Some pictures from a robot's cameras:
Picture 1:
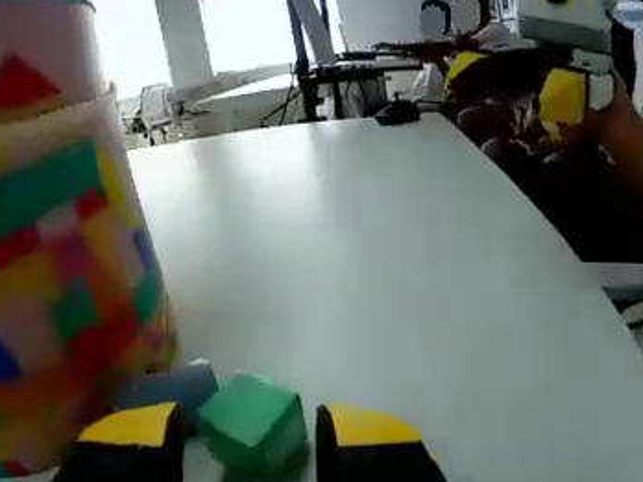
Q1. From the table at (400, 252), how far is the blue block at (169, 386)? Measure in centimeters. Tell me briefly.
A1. approx 18.8 centimetres

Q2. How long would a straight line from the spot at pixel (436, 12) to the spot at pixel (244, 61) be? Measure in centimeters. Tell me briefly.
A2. My estimate is 286.0 centimetres.

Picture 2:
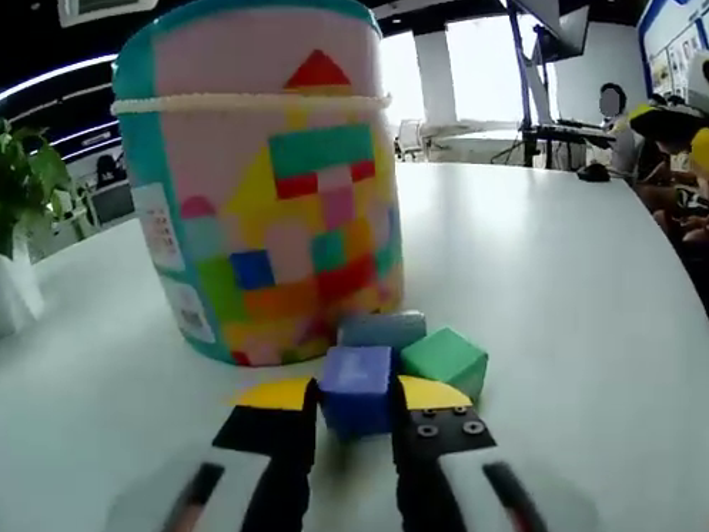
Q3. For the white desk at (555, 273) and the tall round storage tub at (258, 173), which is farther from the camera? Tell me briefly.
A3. The white desk is farther.

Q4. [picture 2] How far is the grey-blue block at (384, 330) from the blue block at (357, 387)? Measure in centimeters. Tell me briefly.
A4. About 4.2 centimetres.

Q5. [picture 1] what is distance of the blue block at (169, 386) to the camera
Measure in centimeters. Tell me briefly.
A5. Somewhere near 13.9 centimetres.

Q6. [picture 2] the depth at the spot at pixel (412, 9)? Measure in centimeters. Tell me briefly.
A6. 312.0 centimetres or so.

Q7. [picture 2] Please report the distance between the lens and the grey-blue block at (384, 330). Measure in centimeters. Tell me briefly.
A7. I'd say 14.8 centimetres.

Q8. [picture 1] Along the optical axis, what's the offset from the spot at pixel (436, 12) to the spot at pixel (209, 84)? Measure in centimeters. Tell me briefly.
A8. Around 216.8 centimetres, I think.

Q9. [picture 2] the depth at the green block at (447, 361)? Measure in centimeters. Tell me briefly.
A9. I'd say 11.9 centimetres.

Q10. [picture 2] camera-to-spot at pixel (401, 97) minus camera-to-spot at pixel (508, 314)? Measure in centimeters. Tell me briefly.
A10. The gap is 431.5 centimetres.

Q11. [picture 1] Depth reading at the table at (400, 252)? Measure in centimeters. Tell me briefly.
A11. Roughly 27.8 centimetres.

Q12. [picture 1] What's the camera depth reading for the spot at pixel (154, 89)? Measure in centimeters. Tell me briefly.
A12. That's 394.4 centimetres.

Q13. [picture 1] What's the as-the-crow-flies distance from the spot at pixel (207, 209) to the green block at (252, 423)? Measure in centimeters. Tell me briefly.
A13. They're about 31.1 centimetres apart.

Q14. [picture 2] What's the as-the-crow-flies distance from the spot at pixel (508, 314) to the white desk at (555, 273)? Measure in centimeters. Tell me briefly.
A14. I'd say 8.0 centimetres.

